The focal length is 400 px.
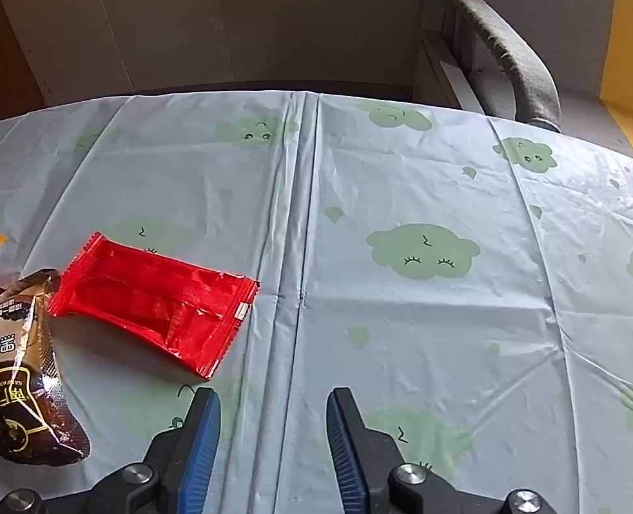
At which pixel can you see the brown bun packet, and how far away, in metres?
[24,359], 0.155 metres

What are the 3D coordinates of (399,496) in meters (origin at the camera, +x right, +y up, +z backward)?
(0.018, -0.046, -0.067)

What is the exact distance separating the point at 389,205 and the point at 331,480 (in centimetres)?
17.4

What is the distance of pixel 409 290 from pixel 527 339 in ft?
0.254

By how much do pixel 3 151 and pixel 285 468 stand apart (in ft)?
1.394

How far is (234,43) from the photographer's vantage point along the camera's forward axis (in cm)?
111.4

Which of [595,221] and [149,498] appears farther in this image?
[595,221]

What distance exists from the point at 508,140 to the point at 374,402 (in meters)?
0.261

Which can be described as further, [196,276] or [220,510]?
[196,276]

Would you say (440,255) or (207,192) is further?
(207,192)

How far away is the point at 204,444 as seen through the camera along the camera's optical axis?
0.089 meters

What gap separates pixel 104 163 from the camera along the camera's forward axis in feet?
0.956

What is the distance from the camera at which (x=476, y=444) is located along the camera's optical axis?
16.9 cm

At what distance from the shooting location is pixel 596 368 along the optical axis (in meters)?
0.190

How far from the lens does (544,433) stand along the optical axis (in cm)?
16.9

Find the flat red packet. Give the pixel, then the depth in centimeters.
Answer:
[159, 301], 19.8 centimeters

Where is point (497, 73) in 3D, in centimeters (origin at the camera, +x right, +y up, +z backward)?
(42.7, 43.1, -78.3)

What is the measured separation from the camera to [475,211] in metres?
0.260

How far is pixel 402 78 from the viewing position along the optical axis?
1172mm
